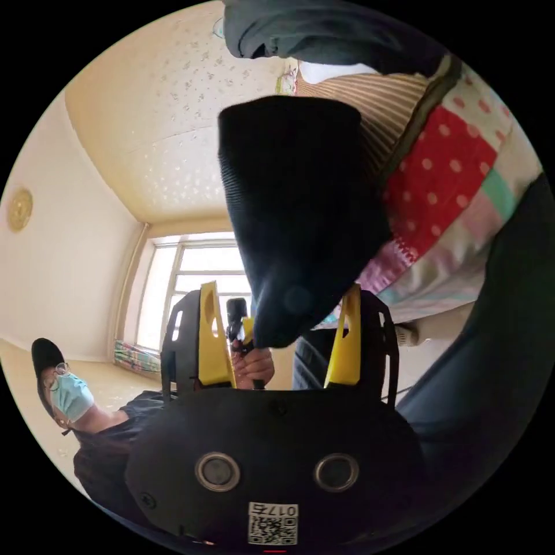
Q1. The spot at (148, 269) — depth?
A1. I'd estimate 2.28 meters.

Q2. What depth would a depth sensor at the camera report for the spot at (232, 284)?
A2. It's about 2.14 meters away.

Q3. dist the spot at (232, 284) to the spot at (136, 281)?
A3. That's roughly 1.68 meters.

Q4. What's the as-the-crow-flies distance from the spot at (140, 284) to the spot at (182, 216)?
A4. My estimate is 1.32 meters.

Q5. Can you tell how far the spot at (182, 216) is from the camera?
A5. 2.12 meters, roughly.

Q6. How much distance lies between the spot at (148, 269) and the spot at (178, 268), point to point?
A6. That's roughly 0.69 meters.

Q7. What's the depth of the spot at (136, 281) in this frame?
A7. It's 2.03 meters away.

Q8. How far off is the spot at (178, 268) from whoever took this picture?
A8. 2.27 meters from the camera.

